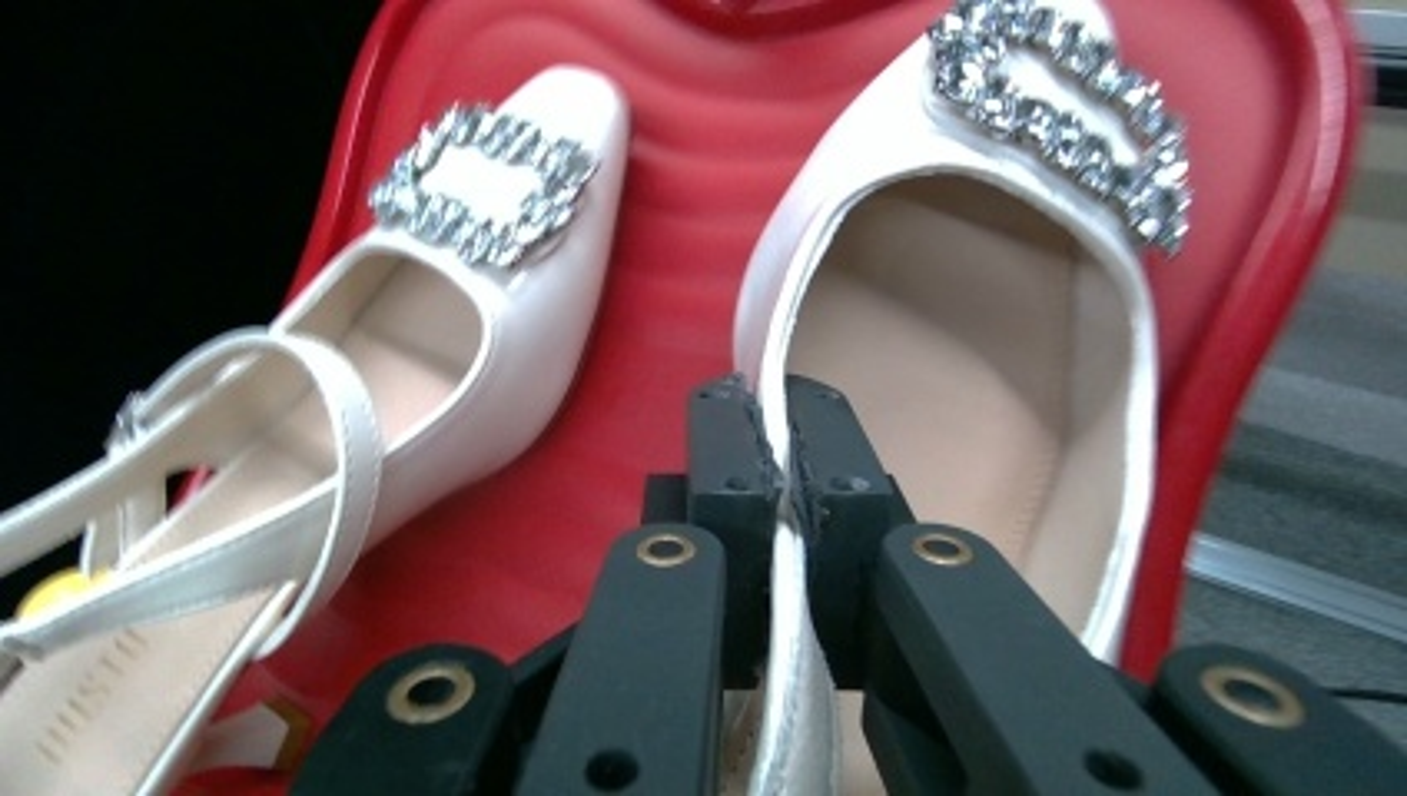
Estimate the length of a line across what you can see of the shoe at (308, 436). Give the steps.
Actual size ≈ 6.0 cm
Endpoints: (220, 339), (392, 528)
Size in pixels = √((392 - 220)² + (528 - 339)²) = 256 px
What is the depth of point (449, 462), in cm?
17.3
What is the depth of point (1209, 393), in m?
0.146
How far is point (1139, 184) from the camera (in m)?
0.130
